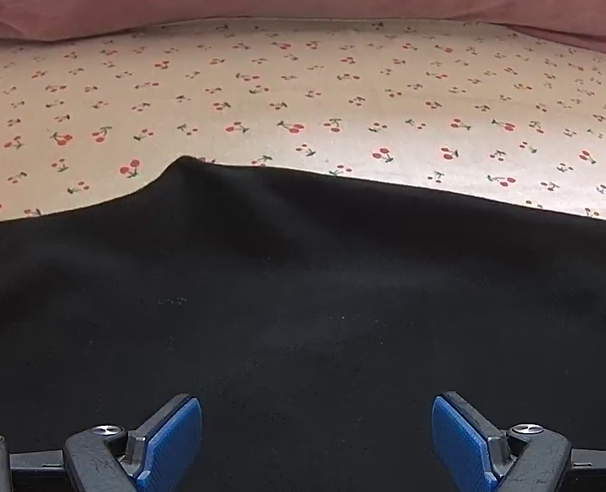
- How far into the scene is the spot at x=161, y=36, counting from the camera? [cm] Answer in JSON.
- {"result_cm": 48}
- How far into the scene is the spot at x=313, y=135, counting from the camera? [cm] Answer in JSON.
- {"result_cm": 35}
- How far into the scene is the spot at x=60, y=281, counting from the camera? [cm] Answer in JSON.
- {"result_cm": 23}
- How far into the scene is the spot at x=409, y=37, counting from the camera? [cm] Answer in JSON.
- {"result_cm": 51}
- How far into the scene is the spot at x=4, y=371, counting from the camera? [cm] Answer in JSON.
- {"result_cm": 19}
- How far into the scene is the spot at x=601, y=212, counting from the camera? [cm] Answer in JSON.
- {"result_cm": 30}
